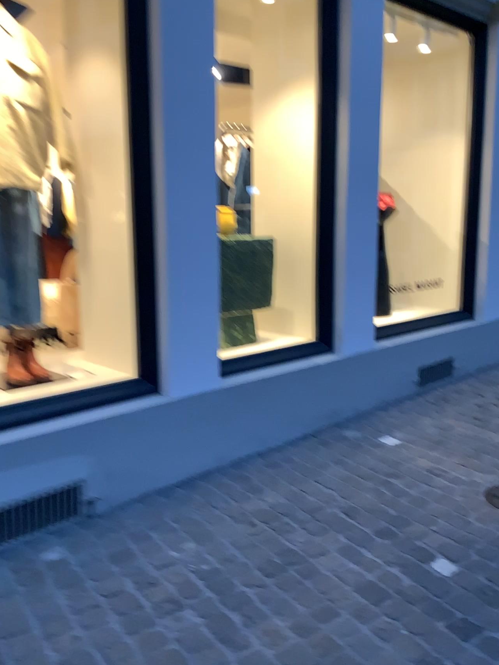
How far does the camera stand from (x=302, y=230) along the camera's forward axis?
381 centimetres

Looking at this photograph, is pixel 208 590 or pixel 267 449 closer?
pixel 208 590

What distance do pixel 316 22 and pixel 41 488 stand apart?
288 centimetres

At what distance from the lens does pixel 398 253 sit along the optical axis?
4.40 meters

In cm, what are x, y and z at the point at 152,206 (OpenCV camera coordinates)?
(-43, -56, 275)

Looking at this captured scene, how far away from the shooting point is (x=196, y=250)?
280cm

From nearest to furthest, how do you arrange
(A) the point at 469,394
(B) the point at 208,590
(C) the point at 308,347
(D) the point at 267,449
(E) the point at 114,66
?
(B) the point at 208,590 → (E) the point at 114,66 → (D) the point at 267,449 → (C) the point at 308,347 → (A) the point at 469,394

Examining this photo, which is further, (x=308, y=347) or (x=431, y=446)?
(x=308, y=347)

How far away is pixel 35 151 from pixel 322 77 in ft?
5.62

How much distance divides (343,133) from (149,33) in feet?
4.26

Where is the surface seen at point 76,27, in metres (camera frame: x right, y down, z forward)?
(-0.85, -1.49, 3.00)

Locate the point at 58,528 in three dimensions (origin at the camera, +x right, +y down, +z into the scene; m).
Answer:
(-0.75, 0.78, 2.49)

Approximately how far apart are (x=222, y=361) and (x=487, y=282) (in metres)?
2.55

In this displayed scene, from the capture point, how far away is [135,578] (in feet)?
7.14

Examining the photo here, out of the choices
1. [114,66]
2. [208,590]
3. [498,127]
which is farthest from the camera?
[498,127]

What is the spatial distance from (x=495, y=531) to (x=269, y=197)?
240 centimetres

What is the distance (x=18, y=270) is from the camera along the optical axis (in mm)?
2953

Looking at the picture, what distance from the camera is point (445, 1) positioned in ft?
13.1

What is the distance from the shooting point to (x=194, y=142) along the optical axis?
2726mm

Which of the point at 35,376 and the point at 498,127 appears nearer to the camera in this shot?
the point at 35,376

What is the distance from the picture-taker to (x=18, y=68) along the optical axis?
271 centimetres

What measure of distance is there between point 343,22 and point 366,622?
2973 millimetres

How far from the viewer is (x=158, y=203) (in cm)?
271
